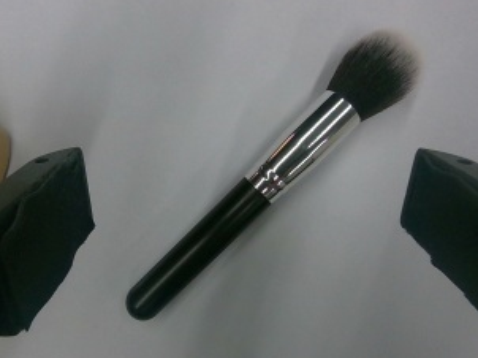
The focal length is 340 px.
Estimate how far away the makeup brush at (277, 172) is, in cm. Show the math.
Physical span ≈ 15.7 cm
Opposite edges: (134, 316), (406, 44)
Span in pixels = sqrt((406 - 134)^2 + (316 - 44)^2) = 385 px
Depth = focal length * physical span / span in pixels = 340 * 15.7 / 385 = 13.9 cm
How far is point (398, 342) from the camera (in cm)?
15.7
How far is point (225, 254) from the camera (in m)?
0.161
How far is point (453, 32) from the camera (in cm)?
15.4
